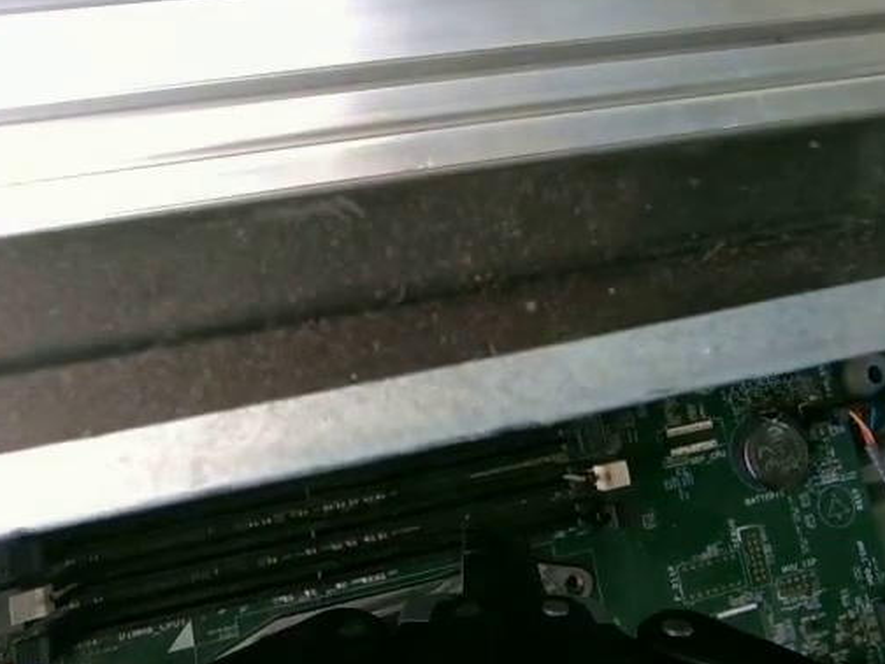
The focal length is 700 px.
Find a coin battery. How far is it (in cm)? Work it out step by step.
Position in the image: (769, 448)
Endpoints: (732, 438), (810, 464)
Size in the image = √((810 − 732)² + (464 − 438)²) = 82 px
True size ≈ 2.4 cm
Distance = focal length × true size ÷ size in the image = 700 × 2.4 ÷ 82 = 20.5 cm
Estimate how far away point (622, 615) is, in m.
0.191
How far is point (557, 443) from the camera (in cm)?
19.4
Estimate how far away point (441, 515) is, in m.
0.186
